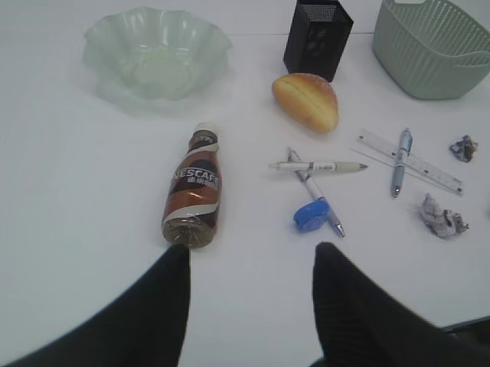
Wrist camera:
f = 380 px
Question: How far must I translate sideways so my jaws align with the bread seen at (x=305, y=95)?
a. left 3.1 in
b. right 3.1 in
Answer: b

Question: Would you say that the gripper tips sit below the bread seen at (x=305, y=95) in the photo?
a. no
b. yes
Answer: b

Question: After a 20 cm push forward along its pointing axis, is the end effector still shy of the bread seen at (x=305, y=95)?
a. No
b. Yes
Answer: b

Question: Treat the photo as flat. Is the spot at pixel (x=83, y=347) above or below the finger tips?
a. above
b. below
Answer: b

